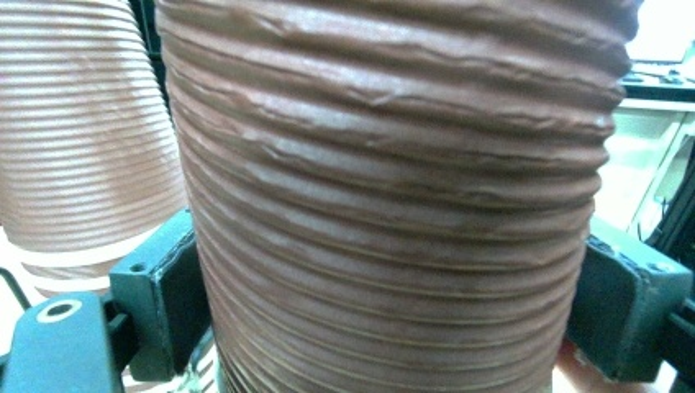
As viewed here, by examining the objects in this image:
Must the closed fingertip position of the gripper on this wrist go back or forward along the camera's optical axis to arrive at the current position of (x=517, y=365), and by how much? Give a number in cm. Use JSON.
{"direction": "back", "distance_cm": 5.5}

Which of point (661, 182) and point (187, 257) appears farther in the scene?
point (661, 182)

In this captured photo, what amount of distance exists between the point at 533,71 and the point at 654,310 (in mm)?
55

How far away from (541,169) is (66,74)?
0.167m

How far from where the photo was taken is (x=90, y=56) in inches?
5.51

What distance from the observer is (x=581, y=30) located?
0.131 feet

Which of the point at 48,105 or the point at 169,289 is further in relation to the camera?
the point at 48,105

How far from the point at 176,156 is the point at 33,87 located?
5.8cm

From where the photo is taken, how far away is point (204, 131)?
0.159 ft

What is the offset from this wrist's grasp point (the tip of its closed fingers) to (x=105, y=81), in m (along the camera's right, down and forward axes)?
(-0.107, -0.054, 0.032)

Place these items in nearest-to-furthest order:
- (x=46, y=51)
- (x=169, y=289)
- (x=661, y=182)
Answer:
1. (x=169, y=289)
2. (x=46, y=51)
3. (x=661, y=182)

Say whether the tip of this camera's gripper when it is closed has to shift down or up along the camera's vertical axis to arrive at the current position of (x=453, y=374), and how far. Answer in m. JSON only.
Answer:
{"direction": "down", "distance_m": 0.020}

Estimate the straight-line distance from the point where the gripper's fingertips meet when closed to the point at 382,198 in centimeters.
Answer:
6.9

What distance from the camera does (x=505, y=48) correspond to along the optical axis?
1.50 inches

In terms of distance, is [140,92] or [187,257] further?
[140,92]

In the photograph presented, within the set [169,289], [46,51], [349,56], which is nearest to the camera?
[349,56]

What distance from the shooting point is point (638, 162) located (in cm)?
142.3

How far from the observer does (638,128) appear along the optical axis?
53.90 inches

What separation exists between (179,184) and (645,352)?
0.593ft

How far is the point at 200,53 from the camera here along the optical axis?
0.146 ft

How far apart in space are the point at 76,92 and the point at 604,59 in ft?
0.555

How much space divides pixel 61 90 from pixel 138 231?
0.209ft

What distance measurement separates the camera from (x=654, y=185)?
1.425m

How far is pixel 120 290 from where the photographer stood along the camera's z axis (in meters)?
0.064

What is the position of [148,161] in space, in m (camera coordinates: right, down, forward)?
(-0.090, -0.016, 0.161)

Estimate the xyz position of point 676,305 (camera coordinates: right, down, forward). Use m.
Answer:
(0.061, 0.020, 0.065)

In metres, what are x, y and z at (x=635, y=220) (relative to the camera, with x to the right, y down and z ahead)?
(1.215, 0.102, 1.487)
